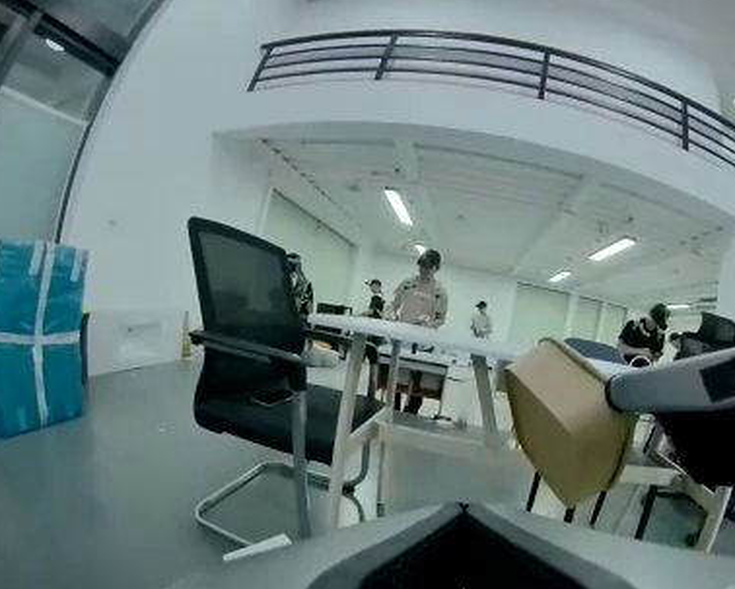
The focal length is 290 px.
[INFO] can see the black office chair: True.
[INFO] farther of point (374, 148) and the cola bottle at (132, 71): Not in frame.
